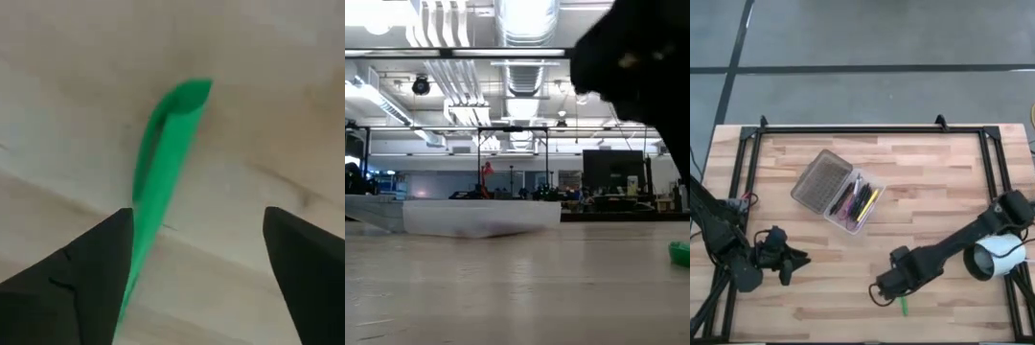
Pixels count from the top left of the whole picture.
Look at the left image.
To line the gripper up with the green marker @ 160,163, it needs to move 0.018 m to the left.
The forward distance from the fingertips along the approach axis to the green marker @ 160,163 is 0.028 m.
